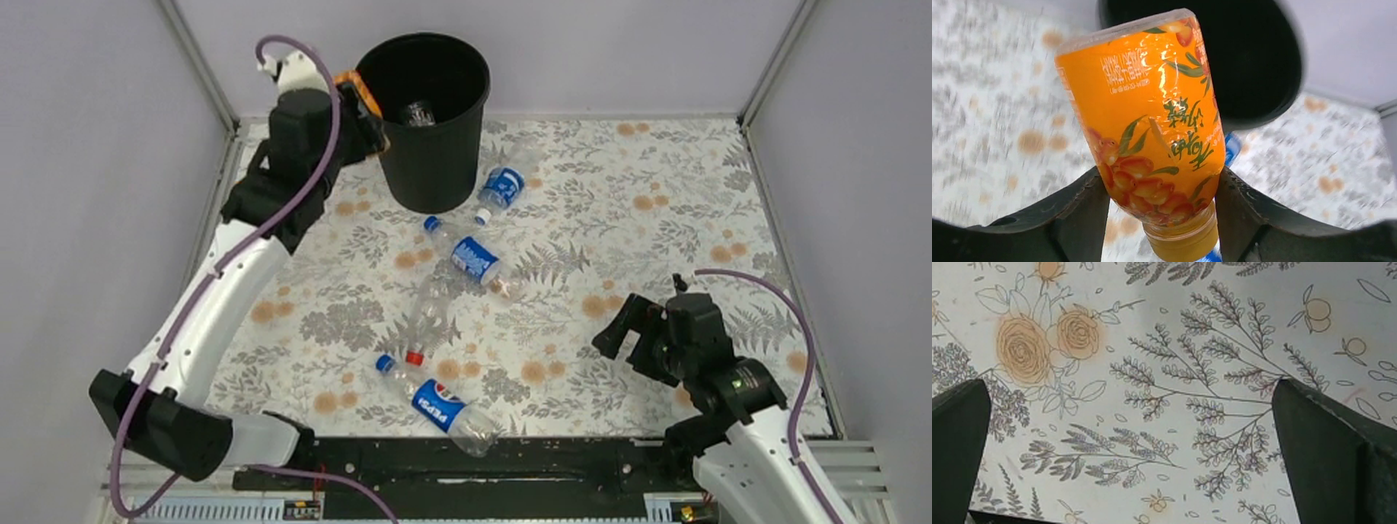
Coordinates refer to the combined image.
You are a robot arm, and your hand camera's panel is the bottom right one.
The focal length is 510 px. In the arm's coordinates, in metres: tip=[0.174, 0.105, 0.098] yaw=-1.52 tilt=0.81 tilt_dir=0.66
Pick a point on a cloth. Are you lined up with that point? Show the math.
Cloth: at (1129, 394)
Where the gripper would land if lowered straight down: (1234, 331)
Offset right in the picture ~ -0.054 m
Offset up in the picture ~ -0.039 m
Picture right, in the arm's axes = (cos(yaw), sin(yaw)) = (cos(-1.52), sin(-1.52)) = (0.051, -0.999)
Picture up, in the arm's axes = (-sin(yaw), cos(yaw)) = (0.999, 0.051)
Move = offset right * picture right + offset up * picture up = -0.054 * (0.051, -0.999) + (-0.039) * (0.999, 0.051) = (-0.042, 0.052) m
Target = tip + move = (0.174, 0.105) + (-0.042, 0.052) = (0.132, 0.157) m
Distance to move = sqrt((-0.042)**2 + 0.052**2) = 0.067 m
Lined up (within 0.02 m)? 0.067 >= 0.02, so no
